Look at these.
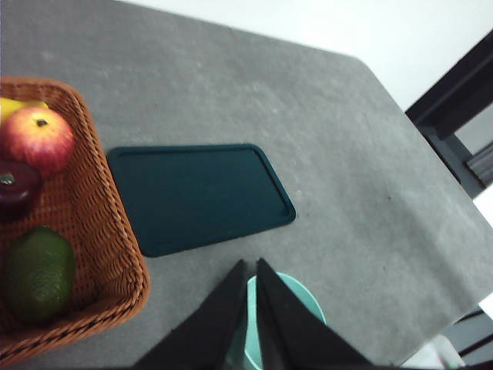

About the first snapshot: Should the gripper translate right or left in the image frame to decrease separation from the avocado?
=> Left.
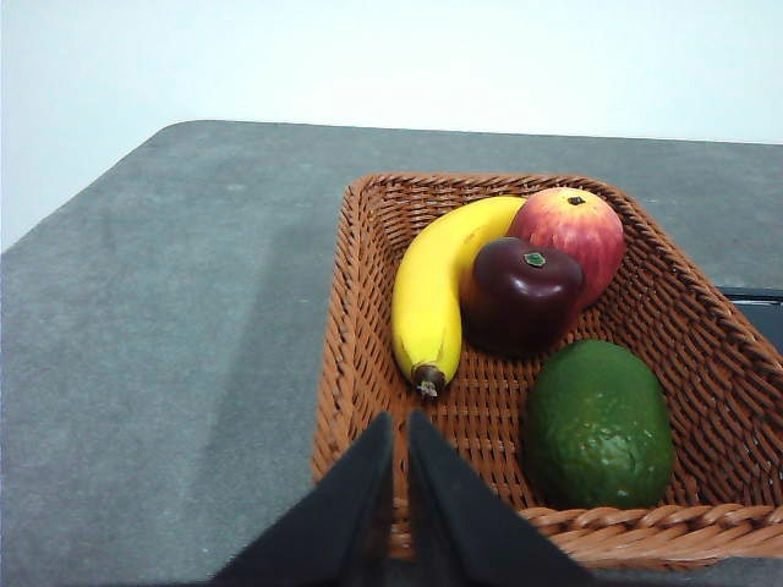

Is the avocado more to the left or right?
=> Right.
